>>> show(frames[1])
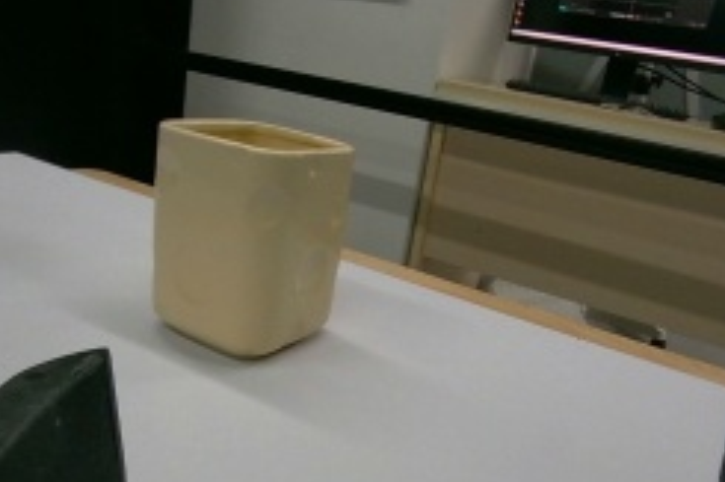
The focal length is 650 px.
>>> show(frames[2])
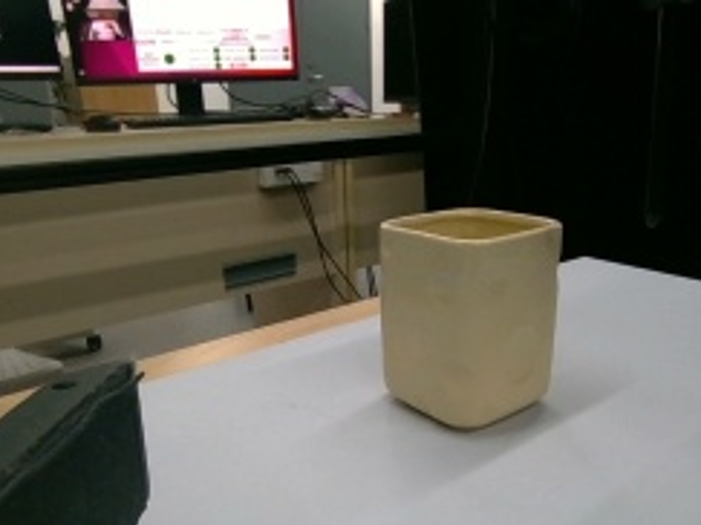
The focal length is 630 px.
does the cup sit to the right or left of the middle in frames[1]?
left
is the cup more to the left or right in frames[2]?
right
